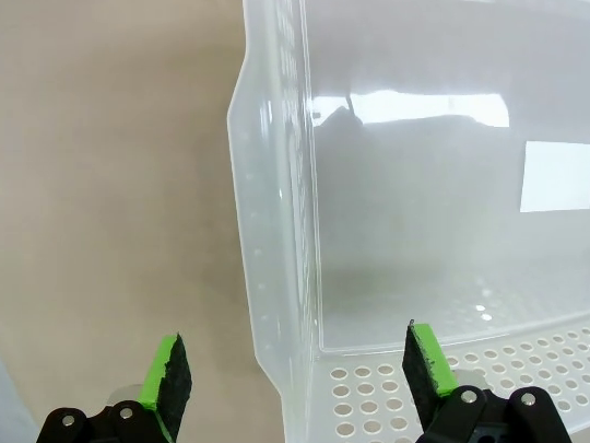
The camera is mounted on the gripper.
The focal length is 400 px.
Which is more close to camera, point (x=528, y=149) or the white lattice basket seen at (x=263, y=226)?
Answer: white lattice basket seen at (x=263, y=226)
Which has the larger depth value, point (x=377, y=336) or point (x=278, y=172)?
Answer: point (x=377, y=336)
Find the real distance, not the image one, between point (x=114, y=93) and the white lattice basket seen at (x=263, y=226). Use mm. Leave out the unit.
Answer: 107
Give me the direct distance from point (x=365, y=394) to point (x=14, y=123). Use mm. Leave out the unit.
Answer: 220
